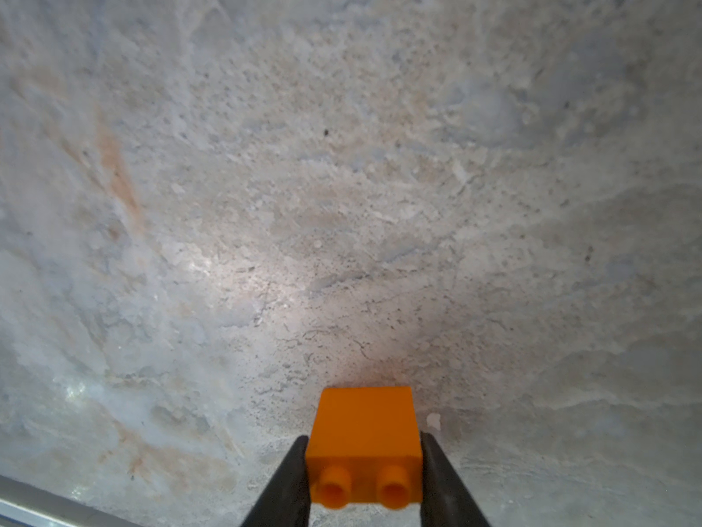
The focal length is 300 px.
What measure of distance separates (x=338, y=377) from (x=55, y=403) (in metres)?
0.112

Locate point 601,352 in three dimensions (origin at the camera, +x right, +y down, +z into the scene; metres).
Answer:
(0.084, 0.028, 0.094)

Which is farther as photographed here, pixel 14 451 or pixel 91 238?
pixel 14 451

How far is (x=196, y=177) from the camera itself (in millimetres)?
93

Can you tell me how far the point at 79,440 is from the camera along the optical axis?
0.393 ft

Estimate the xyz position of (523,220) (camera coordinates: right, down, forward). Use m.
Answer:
(0.052, -0.012, 0.087)

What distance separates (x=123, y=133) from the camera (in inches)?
3.61

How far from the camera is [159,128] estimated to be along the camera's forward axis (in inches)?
3.56

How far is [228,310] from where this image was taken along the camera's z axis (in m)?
0.102

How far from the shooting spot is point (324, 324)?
0.100 m

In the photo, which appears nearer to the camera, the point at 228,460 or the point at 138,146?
the point at 138,146

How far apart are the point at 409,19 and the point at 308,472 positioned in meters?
0.115

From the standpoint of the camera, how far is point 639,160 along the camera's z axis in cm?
8.1

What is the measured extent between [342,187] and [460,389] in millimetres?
76

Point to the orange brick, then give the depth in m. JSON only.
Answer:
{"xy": [365, 424], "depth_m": 0.087}

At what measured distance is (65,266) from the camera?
103 mm

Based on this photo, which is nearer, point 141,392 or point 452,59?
point 452,59

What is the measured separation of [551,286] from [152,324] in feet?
0.441
